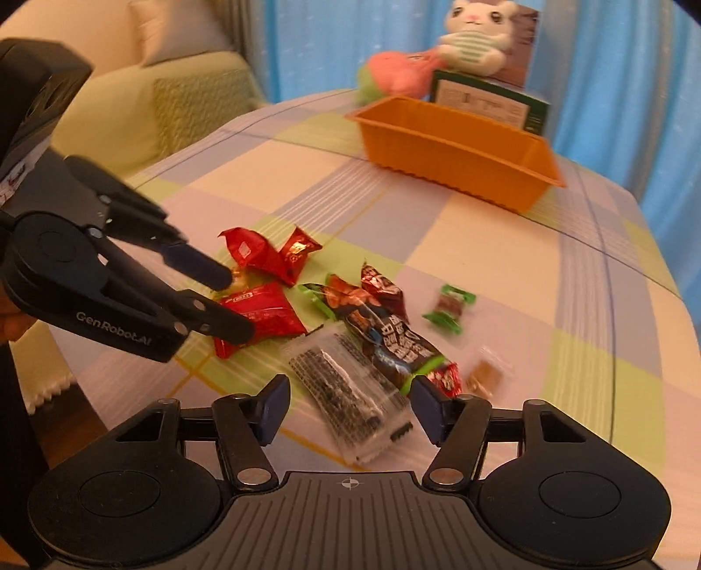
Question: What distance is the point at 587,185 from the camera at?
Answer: about 47.4 centimeters

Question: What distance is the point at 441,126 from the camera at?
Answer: about 46.5 centimeters

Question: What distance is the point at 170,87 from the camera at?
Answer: about 89.3 centimeters

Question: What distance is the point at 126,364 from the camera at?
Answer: about 19.6 centimeters

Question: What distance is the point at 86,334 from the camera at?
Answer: about 9.1 centimeters

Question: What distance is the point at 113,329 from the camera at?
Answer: about 9.8 centimeters

